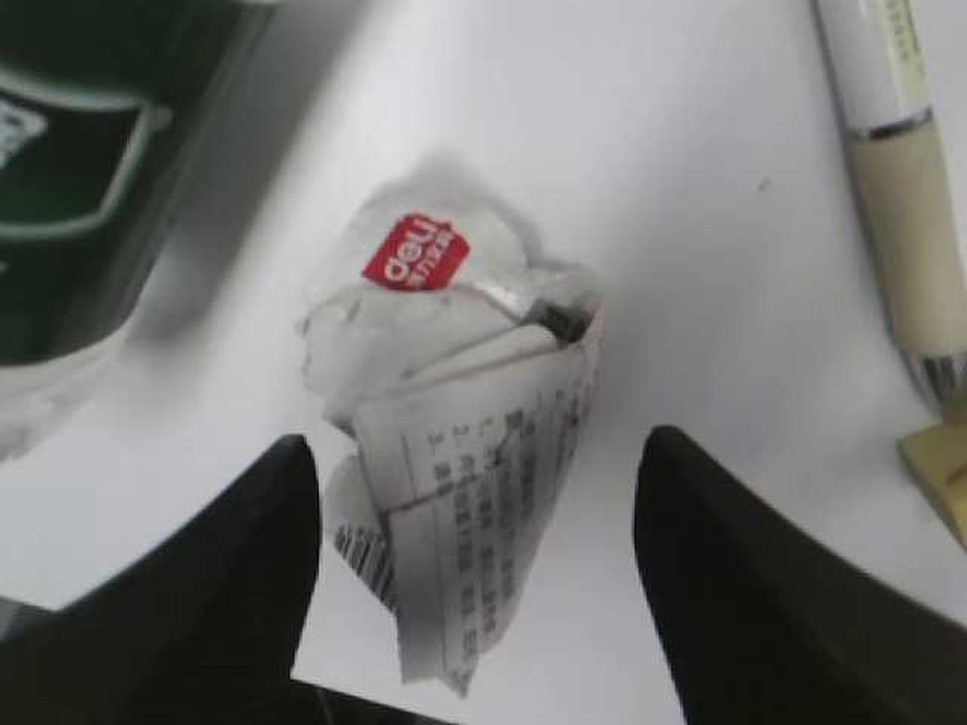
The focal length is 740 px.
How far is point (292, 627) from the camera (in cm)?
10.7
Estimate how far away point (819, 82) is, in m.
0.114
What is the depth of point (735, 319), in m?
0.130
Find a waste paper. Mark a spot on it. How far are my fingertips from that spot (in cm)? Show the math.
Where the fingertips would meet: at (479, 490), depth ≈ 12.1 cm
Waste paper: at (454, 438), depth ≈ 10.9 cm
Ahead = object depth - fingertip depth = 10.9 - 12.1 = -1.2 cm
Right of the fingertips ≈ -0.4 cm
Down from the fingertips ≈ -1.0 cm
Distance = √(ahead² + right² + down²) = √((-1.2)² + (-0.4)² + (-1.0)²) = 1.6 cm
